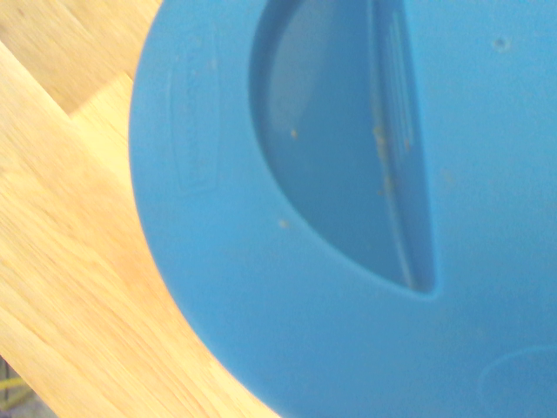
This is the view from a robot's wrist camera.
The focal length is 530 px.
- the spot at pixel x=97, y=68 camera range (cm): 37
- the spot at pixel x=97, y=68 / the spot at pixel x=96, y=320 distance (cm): 18
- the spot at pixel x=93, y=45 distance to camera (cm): 37
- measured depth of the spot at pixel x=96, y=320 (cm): 37
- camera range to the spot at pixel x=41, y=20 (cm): 37
